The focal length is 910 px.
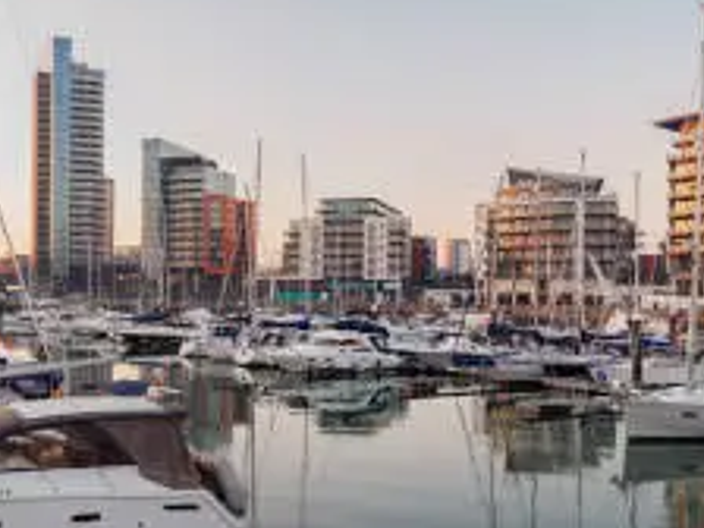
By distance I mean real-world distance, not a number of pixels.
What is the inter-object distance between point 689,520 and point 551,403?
1945 centimetres

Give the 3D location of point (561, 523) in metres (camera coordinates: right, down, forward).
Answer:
(4.78, 6.11, 22.43)

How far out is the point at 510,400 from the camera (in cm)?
4414

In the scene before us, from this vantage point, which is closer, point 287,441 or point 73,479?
point 73,479

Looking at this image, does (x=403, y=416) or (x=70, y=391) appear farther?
(x=403, y=416)

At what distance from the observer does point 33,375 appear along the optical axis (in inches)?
1084

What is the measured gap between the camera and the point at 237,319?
74467 millimetres

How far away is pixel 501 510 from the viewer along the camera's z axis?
23.4 meters

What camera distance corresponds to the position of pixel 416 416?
38929 mm

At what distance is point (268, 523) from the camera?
823 inches

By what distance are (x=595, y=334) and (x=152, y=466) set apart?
51.5 m

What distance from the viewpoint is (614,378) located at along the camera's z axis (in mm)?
45278

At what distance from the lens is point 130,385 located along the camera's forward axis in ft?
89.8

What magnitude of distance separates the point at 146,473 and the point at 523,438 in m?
20.9

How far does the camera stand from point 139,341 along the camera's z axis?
7037 centimetres

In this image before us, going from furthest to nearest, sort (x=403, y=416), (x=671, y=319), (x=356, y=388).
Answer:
(x=671, y=319) > (x=356, y=388) > (x=403, y=416)

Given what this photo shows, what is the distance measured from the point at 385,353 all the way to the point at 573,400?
520 inches

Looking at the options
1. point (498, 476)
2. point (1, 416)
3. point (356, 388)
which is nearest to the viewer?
point (1, 416)

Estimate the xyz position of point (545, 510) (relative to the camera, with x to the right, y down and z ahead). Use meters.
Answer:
(4.65, 6.13, 23.58)

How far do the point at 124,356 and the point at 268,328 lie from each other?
1046cm

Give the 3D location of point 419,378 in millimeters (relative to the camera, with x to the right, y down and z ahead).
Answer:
(3455, 6351, 51244)

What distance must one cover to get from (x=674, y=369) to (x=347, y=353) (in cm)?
1698
